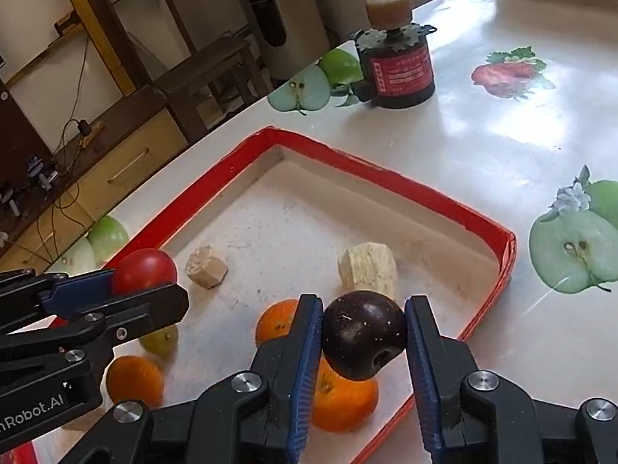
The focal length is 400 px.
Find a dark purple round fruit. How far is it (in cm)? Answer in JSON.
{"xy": [362, 323], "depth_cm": 11.1}
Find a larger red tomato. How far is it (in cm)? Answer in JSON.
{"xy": [148, 268], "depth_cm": 15.9}
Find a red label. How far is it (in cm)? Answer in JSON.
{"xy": [409, 73], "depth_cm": 29.9}
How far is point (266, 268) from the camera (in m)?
0.236
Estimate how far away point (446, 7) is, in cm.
42.3
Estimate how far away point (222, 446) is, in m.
0.057
